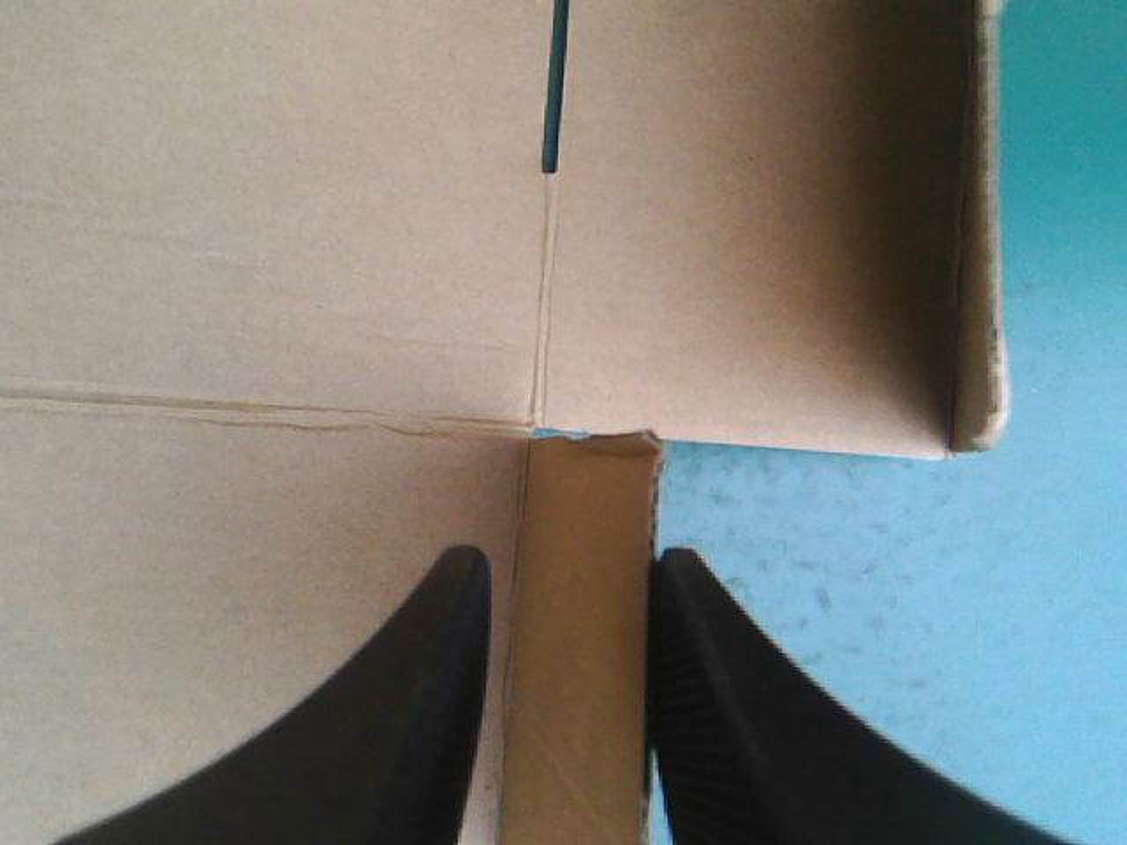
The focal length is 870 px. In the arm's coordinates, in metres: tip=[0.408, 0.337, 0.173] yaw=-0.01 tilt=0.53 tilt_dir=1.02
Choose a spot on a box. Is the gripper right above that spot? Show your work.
Box: at (307, 294)
Where the gripper would land: (466, 549)
Offset right in the image ≈ -0.037 m
Offset up in the image ≈ 0.056 m
Image right, in the arm's axes = (cos(yaw), sin(yaw)) = (cos(-0.01), sin(-0.01)) = (1.000, -0.010)
Image up, in the arm's axes = (-sin(yaw), cos(yaw)) = (0.010, 1.000)
Move = offset right × image right + offset up × image up = -0.037 × (1.000, -0.010) + 0.056 × (0.010, 1.000) = (-0.036, 0.056) m
New position = tip + move = (0.408, 0.337) + (-0.036, 0.056) = (0.372, 0.393) m
Distance to move = √((-0.036)² + 0.056²) = 0.067 m
Lined up (within 0.02 m)? 0.067 ≥ 0.02, so no
